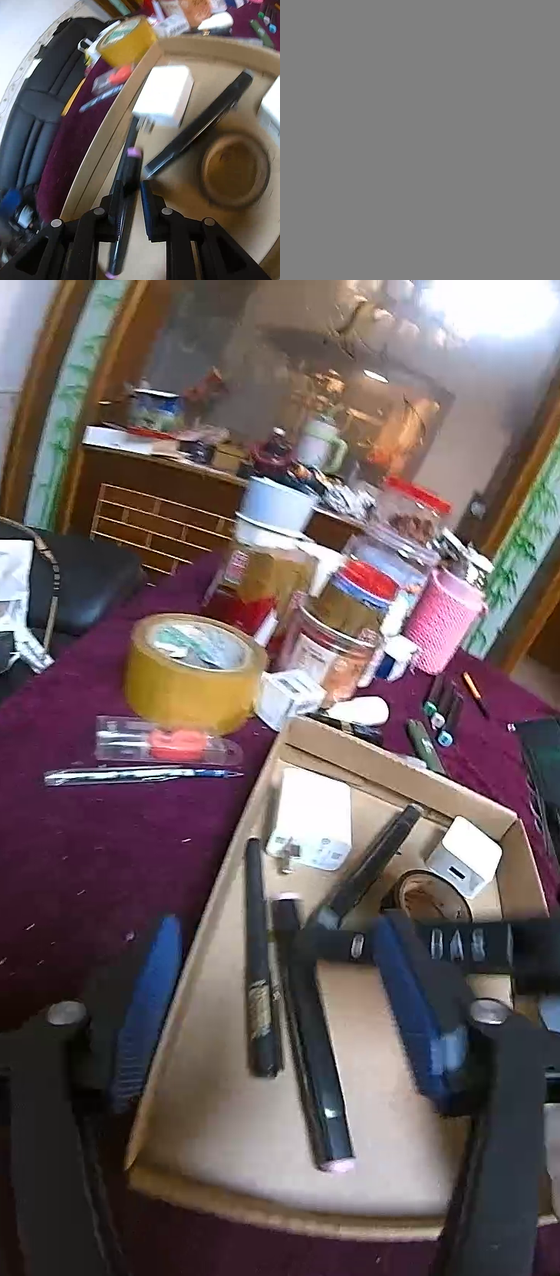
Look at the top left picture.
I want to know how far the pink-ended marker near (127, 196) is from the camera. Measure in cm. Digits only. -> 11.4
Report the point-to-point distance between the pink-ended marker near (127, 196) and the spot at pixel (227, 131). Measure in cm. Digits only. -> 9.9
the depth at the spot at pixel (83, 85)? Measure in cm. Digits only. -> 25.7
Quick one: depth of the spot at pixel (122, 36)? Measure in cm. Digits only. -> 15.6
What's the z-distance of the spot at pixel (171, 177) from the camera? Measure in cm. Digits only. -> 10.8
